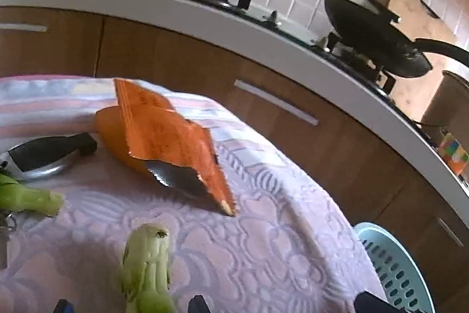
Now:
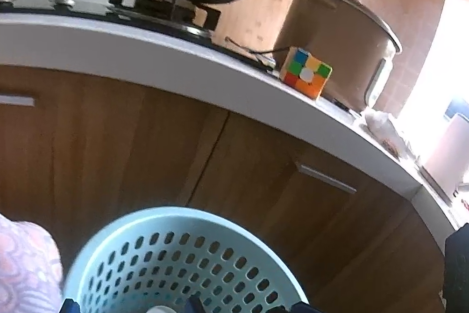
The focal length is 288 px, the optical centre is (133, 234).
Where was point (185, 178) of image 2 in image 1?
[376, 205]
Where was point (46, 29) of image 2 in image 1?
[343, 79]
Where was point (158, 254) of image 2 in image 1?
hidden
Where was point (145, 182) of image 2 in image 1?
[352, 202]
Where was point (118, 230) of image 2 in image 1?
[359, 230]
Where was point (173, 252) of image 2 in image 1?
hidden
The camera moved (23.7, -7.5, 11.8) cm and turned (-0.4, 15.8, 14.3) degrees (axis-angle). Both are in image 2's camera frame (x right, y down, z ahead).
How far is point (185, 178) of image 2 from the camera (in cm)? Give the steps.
Match in image 1: (376, 205)
Lens distortion: too large to triangulate
Depth by eye ≈ 39.0 cm
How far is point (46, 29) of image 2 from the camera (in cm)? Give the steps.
Match in image 1: (343, 79)
Lens distortion: too large to triangulate
Depth by eye ≈ 22.8 cm
